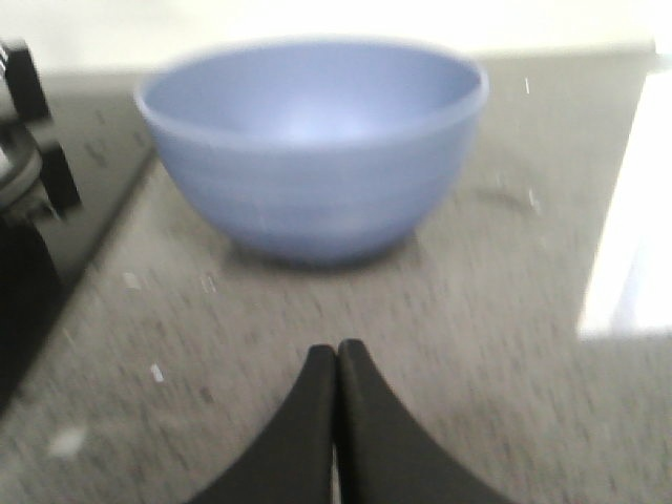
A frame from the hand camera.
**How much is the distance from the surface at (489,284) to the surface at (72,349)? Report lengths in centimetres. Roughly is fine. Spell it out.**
seventeen centimetres

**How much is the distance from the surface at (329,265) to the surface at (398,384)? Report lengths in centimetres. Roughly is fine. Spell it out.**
seven centimetres

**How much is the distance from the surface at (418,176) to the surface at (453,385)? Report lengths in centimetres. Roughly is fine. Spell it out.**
seven centimetres

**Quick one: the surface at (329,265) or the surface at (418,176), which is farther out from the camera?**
the surface at (329,265)

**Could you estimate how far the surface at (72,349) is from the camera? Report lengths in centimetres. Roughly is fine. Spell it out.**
twenty centimetres

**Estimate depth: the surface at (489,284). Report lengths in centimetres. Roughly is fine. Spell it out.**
twenty-three centimetres

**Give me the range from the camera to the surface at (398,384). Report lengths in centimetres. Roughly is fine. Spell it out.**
eighteen centimetres

